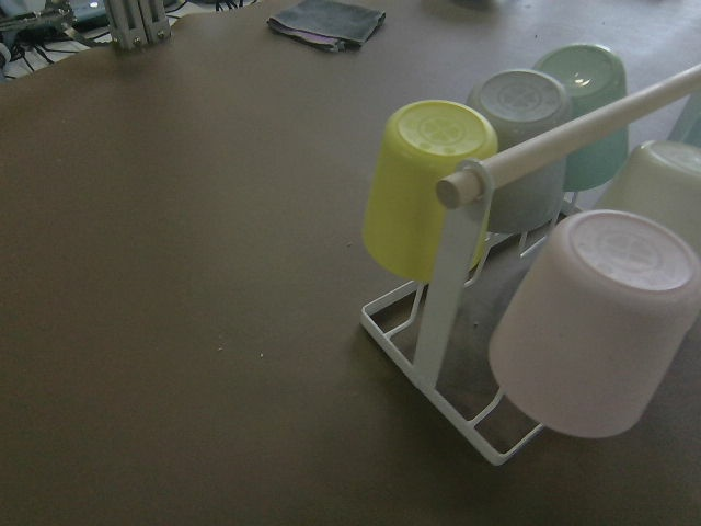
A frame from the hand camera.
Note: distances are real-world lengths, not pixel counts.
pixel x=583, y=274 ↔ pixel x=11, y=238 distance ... 39 centimetres.
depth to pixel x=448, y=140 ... 24 centimetres.
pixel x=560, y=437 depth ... 30 centimetres.
